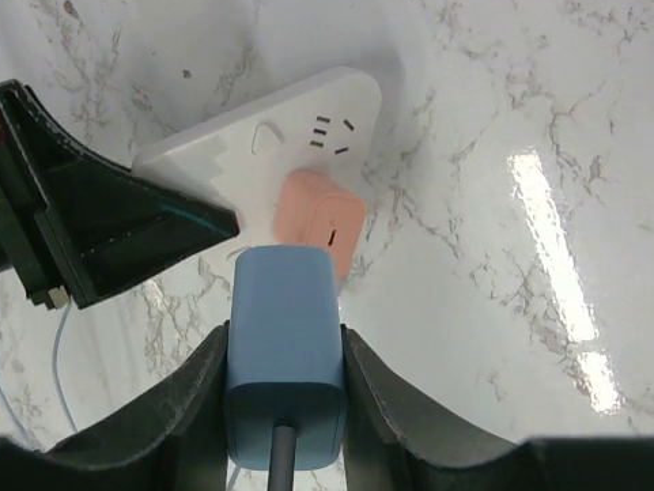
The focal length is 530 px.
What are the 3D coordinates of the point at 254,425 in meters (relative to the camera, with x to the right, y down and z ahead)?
(-0.016, 0.041, 0.118)

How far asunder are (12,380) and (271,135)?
33.8cm

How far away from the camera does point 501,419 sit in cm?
32.4

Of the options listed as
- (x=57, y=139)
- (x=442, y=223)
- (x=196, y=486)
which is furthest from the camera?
(x=442, y=223)

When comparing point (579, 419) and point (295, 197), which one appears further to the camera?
point (579, 419)

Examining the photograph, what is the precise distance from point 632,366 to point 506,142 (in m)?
0.141

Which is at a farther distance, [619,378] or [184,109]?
[184,109]

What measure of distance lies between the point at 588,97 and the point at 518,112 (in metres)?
0.033

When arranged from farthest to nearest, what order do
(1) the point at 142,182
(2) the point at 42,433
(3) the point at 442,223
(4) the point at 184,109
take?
(2) the point at 42,433 → (4) the point at 184,109 → (3) the point at 442,223 → (1) the point at 142,182

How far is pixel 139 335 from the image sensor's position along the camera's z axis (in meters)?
0.385

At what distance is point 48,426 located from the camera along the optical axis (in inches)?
17.00

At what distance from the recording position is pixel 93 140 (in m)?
0.359

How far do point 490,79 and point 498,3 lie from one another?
0.037 meters

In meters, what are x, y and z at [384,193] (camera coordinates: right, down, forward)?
(0.033, -0.030, 0.314)

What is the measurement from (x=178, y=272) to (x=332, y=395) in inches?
10.68

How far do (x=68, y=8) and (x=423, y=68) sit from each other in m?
0.235

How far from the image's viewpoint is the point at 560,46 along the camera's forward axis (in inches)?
10.81

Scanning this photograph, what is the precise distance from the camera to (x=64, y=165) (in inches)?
8.77

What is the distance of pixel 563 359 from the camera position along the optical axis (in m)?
0.307

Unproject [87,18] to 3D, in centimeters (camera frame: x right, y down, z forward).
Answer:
(-15.6, -14.8, 34.0)

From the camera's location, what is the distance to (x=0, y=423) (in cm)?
44.8

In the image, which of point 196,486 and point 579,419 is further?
point 579,419

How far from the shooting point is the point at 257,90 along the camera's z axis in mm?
321
